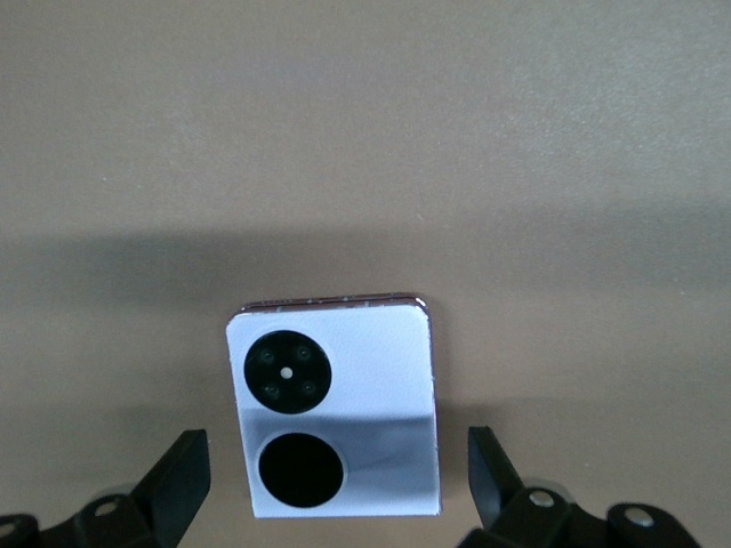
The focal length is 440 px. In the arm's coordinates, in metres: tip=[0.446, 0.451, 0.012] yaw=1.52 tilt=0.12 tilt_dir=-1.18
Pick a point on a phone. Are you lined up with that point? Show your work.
Phone: pixel (334, 373)
Spot straight below the gripper: (339, 436)
Offset right in the image ≈ 0.001 m
Offset up in the image ≈ 0.028 m
Image right, in the arm's axes = (cos(yaw), sin(yaw)) = (cos(1.52), sin(1.52)) = (0.051, 0.999)
Image up, in the arm's axes = (-sin(yaw), cos(yaw)) = (-0.999, 0.051)
Move = offset right · image right + offset up · image up = 0.001 · (0.051, 0.999) + 0.028 · (-0.999, 0.051) = (-0.028, 0.002) m
Goal = tip + move = (0.446, 0.451) + (-0.028, 0.002) = (0.418, 0.453) m
Length of the move = √((-0.028)² + 0.002²) = 0.028 m
Lined up (within 0.02 m)? 0.028 ≥ 0.02, so no
